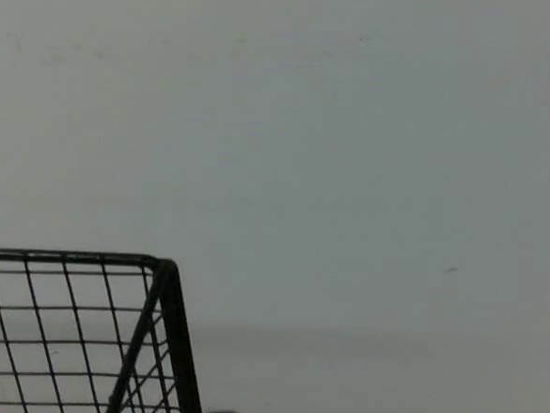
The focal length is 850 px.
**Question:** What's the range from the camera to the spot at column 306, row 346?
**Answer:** 17.2 inches.

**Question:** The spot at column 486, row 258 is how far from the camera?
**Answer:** 15.3 inches.

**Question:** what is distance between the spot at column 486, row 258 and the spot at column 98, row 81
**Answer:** 7.6 inches.

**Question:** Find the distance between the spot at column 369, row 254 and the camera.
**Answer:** 15.9 inches.

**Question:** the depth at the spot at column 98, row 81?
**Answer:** 15.8 inches.

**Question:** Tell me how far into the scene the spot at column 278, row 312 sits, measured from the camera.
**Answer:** 17.0 inches.

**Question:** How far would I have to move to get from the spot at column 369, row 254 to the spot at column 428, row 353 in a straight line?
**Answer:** 2.4 inches.

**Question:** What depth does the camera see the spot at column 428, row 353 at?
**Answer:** 16.5 inches.

